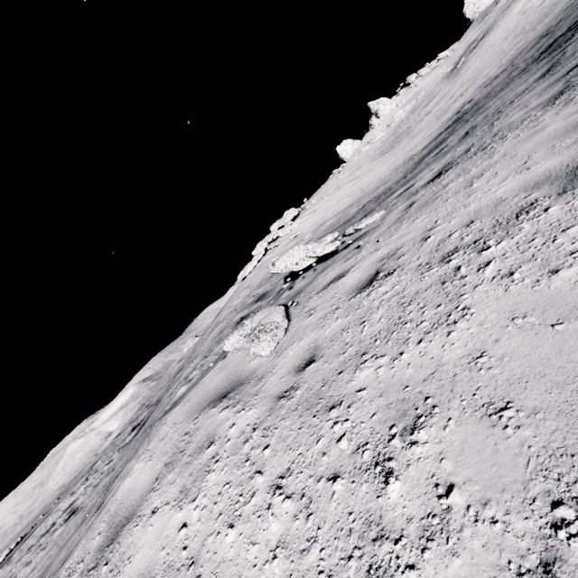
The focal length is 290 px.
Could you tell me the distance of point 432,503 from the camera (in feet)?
4.13

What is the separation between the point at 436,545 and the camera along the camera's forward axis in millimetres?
1151

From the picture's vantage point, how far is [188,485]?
107 inches

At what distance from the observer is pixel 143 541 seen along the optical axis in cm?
260

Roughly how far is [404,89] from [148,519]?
153 ft

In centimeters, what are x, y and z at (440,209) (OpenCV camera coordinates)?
(215, -112, 411)

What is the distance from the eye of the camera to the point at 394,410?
5.74 feet

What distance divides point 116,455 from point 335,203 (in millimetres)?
19459

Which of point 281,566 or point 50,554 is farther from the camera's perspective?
point 50,554

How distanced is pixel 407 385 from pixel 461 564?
2.91ft

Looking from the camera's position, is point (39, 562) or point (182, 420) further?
point (39, 562)

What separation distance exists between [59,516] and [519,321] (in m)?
22.2

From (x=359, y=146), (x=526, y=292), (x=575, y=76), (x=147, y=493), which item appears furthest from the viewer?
(x=359, y=146)

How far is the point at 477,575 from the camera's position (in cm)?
102

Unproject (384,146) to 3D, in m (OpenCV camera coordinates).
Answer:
(8.88, -13.26, 26.94)

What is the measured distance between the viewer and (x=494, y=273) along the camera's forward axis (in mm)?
2191

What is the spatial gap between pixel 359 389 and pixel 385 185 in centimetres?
1274

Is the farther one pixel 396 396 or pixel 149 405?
pixel 149 405

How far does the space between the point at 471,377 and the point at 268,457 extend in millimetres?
1542

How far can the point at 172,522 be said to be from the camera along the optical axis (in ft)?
8.15

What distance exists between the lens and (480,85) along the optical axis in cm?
1711

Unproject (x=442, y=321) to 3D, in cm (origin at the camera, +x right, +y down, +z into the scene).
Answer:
(113, 24, 212)

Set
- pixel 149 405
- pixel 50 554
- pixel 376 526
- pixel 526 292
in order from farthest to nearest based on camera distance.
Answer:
pixel 149 405 → pixel 50 554 → pixel 526 292 → pixel 376 526
